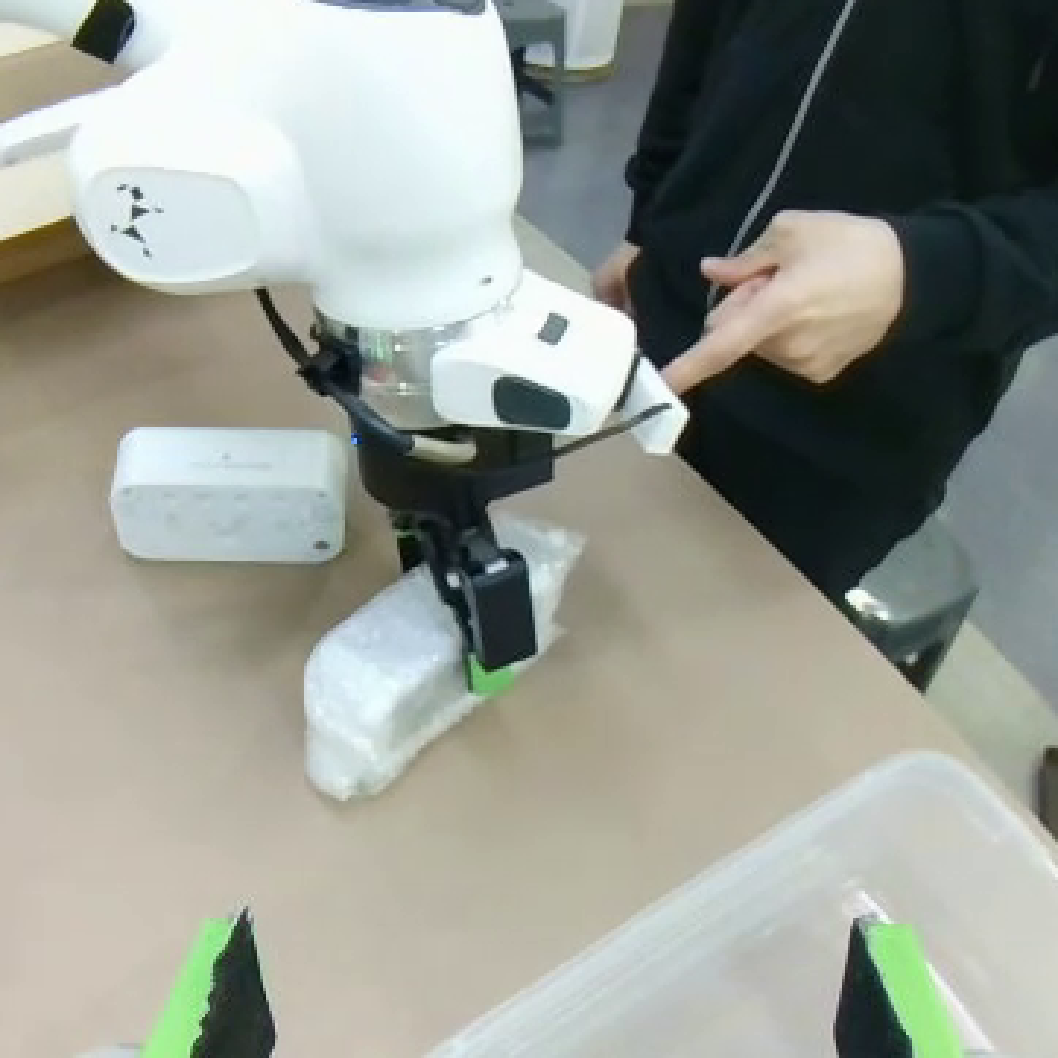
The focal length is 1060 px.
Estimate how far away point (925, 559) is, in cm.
142.6
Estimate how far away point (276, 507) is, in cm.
59.1
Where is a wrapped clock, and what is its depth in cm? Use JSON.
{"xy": [407, 679], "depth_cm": 50.1}
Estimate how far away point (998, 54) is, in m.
0.545
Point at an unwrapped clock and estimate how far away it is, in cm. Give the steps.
Pixel: (232, 492)
Endpoints: (109, 495), (346, 495)
Size in the image = 346 - 109 = 237 px
Real size: about 13.6 cm
Depth = focal length * real size / size in the image = 1060 * 13.6 / 237 = 60.8 cm
